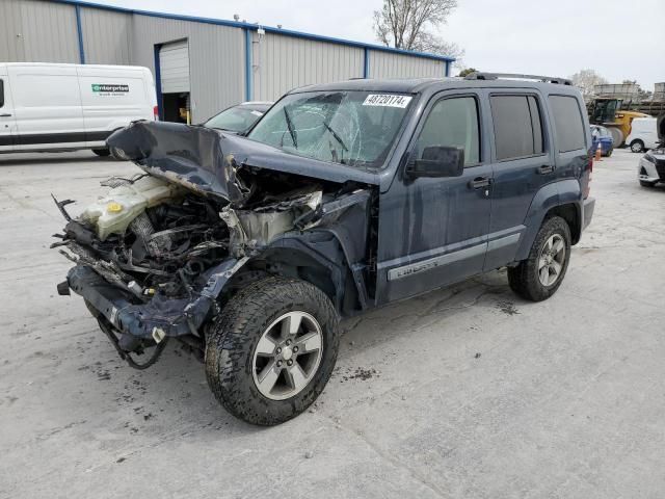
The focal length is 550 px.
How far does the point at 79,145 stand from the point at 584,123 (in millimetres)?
13070

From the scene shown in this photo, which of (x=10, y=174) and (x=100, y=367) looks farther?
(x=10, y=174)

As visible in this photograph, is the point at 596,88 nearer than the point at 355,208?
No

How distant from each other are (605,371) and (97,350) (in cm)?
361

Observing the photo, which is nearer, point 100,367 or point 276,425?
point 276,425

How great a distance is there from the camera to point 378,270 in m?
3.48

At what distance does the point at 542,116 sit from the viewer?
4.70 meters

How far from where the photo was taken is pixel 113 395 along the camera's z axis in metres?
3.36

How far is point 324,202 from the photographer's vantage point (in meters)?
3.23

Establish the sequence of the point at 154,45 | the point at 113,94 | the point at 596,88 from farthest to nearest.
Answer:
1. the point at 596,88
2. the point at 154,45
3. the point at 113,94

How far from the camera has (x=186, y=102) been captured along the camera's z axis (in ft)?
71.3

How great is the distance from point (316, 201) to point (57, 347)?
7.71 feet

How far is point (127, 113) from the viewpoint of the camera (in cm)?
1498

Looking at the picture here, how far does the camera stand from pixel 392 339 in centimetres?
426

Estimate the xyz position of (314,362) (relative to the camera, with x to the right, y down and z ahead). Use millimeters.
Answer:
(-106, 658, 3189)

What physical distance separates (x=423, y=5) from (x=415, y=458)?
1749 inches

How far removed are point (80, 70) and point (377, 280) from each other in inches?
534

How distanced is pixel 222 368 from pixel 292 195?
3.51 ft

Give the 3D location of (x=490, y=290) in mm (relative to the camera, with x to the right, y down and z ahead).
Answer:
(1588, 411, 5477)

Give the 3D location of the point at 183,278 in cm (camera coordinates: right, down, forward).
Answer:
(-79, 15, 288)

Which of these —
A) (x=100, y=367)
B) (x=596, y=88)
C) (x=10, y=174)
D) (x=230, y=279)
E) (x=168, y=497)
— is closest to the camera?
(x=168, y=497)

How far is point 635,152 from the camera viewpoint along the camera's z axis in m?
26.2

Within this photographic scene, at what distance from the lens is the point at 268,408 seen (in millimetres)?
2984
